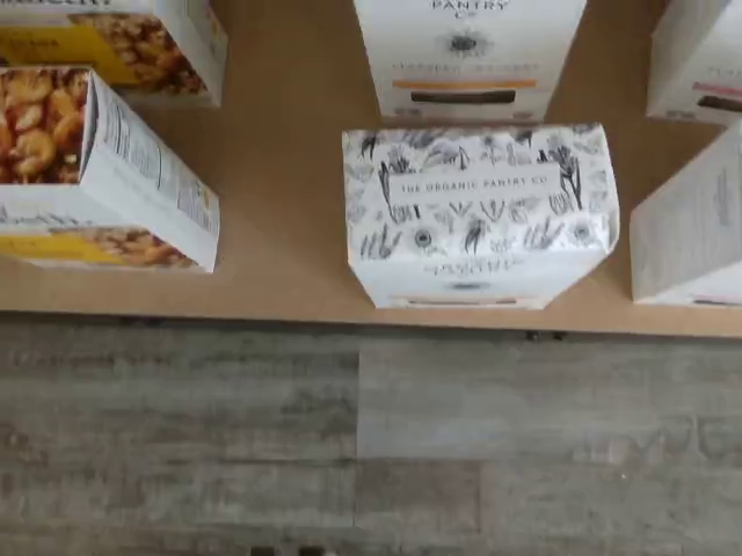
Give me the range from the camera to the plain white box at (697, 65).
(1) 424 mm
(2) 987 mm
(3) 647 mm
1
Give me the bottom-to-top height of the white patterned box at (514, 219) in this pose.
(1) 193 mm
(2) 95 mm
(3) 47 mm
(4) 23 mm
1
